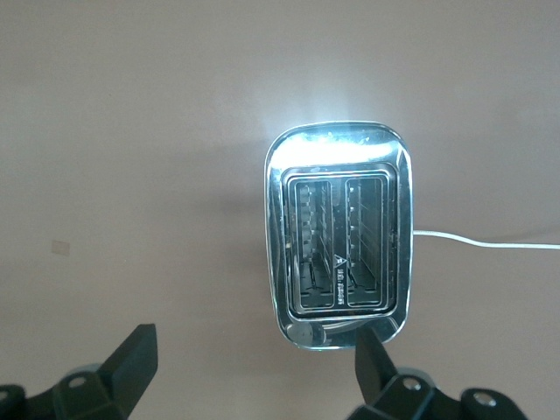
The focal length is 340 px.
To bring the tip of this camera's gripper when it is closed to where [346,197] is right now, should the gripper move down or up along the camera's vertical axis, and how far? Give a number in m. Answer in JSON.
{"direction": "up", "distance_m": 0.074}

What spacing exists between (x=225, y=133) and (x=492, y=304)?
20.25 inches

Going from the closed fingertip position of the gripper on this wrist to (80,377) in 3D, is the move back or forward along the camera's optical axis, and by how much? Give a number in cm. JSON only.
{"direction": "back", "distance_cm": 4.3}

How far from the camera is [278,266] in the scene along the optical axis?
0.36 metres

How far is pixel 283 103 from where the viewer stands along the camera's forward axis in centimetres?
50.6

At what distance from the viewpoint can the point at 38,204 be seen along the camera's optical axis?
541 millimetres

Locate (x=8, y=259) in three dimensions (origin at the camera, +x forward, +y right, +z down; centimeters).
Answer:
(55.7, -45.5, 8.0)

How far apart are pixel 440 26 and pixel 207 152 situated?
15.26 inches

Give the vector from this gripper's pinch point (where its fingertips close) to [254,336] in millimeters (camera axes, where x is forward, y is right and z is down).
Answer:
(410, -37, 152)

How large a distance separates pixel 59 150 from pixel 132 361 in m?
0.52

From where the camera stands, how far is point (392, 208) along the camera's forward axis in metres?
0.35

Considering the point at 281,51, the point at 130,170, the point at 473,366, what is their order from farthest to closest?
the point at 473,366 → the point at 130,170 → the point at 281,51

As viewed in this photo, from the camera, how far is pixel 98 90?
0.51 metres

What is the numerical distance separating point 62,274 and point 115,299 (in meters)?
0.10

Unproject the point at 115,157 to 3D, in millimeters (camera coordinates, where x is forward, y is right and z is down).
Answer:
(526, -259, -85)

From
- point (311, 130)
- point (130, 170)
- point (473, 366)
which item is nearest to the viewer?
point (311, 130)

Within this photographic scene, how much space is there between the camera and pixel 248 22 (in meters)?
0.49

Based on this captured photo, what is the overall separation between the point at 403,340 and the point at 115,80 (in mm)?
622

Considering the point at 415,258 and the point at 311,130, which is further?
the point at 415,258

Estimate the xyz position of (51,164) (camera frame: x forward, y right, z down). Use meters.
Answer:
(0.530, -0.365, -0.074)

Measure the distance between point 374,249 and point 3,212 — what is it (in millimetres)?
580

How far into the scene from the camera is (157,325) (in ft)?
1.88

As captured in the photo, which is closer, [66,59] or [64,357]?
[66,59]

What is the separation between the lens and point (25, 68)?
1.659ft

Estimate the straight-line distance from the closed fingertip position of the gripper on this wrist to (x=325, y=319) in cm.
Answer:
22.5

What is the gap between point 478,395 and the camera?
0.10 meters

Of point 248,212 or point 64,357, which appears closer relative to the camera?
point 248,212
